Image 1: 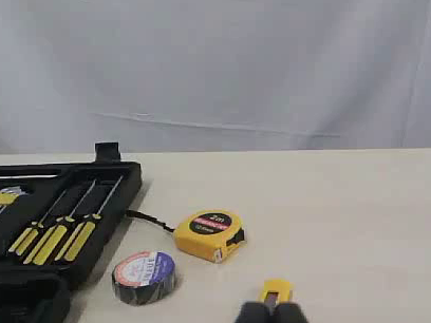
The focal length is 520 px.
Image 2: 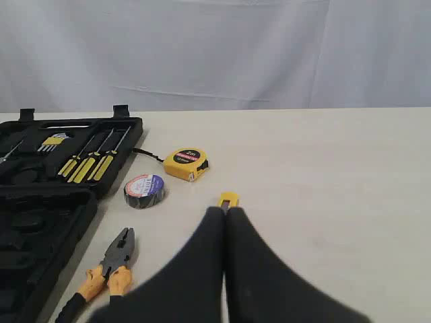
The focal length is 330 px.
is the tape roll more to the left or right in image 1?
left
